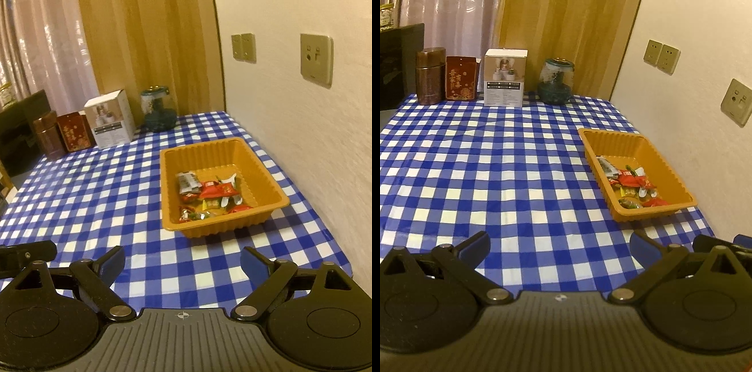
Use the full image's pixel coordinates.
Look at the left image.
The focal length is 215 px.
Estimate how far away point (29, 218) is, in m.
0.511
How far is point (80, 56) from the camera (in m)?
1.258
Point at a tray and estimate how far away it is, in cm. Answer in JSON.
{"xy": [252, 222], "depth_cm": 37.1}
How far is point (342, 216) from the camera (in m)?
0.301
